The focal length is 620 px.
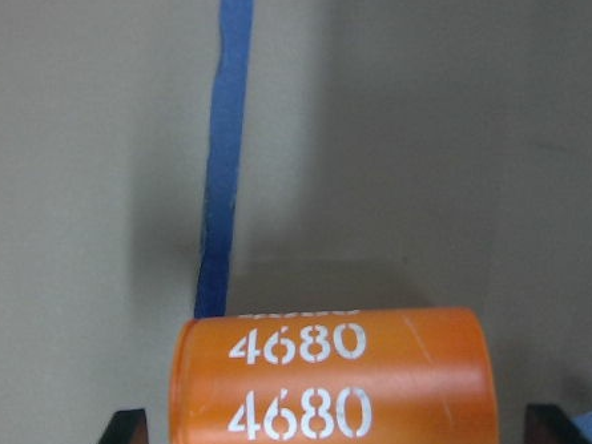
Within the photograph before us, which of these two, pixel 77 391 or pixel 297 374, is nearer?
pixel 297 374

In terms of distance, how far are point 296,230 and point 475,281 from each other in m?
0.057

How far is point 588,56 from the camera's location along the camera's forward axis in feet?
0.582

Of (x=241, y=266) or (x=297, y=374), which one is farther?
(x=241, y=266)

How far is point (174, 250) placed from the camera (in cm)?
19.5

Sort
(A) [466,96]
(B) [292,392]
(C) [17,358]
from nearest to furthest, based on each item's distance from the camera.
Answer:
(B) [292,392] < (A) [466,96] < (C) [17,358]

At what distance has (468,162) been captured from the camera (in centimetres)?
18.5

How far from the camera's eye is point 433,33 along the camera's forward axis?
179 millimetres

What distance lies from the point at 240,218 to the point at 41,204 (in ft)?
0.209

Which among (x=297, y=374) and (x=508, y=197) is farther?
(x=508, y=197)

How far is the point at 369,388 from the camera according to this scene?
15.1 centimetres

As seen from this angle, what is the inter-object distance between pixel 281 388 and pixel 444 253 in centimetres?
6.9

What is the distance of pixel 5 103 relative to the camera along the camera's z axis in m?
0.190

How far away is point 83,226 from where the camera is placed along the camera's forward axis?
0.641 feet

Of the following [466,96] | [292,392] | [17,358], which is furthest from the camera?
[17,358]

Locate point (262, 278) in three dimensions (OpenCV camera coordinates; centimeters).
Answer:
(-1.1, 1.8, 19.5)

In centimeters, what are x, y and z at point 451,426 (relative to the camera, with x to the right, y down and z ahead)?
(3.7, 4.8, 14.9)

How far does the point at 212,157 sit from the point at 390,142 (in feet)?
0.178

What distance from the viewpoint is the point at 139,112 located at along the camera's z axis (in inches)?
7.39

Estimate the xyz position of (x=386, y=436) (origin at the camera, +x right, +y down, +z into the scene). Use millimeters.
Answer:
(21, 51, 149)

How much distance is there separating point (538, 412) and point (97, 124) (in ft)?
0.476

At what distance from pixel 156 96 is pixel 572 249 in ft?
0.440

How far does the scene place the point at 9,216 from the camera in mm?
196
